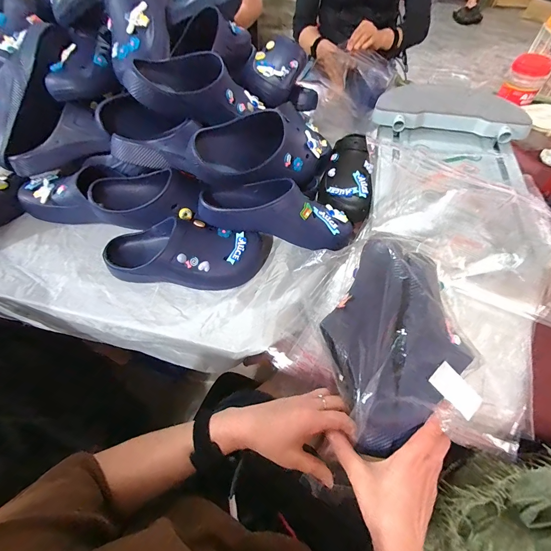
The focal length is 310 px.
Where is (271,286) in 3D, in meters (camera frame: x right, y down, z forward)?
(-0.007, 0.021, 0.570)

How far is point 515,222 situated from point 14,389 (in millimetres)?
1238

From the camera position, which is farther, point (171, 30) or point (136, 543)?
point (171, 30)

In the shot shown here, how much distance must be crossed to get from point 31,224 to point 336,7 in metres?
1.209

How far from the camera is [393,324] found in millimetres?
385

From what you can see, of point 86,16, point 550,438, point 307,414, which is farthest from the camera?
point 86,16

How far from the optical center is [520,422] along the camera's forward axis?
41.9 centimetres

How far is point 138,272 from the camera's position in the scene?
0.550 m

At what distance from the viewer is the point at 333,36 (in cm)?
115.6

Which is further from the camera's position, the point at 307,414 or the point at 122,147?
the point at 122,147

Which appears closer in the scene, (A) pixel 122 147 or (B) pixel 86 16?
(A) pixel 122 147

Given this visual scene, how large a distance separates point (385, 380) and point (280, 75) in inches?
27.56

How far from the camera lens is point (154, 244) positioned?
61.2 centimetres

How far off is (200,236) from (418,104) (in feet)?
2.061

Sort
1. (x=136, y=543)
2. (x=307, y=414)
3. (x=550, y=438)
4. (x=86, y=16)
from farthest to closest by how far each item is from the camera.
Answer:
(x=86, y=16), (x=550, y=438), (x=307, y=414), (x=136, y=543)

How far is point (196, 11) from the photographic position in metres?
0.695

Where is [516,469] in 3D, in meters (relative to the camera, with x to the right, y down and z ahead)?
(0.389, 0.313, 0.496)

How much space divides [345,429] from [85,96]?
79.9 centimetres

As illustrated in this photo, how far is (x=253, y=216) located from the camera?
55.3cm

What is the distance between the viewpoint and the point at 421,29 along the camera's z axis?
43.84 inches

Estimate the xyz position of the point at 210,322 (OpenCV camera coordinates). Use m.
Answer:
(-0.113, 0.083, 0.534)

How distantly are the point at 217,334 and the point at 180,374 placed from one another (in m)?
0.717

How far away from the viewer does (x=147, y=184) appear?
23.96 inches
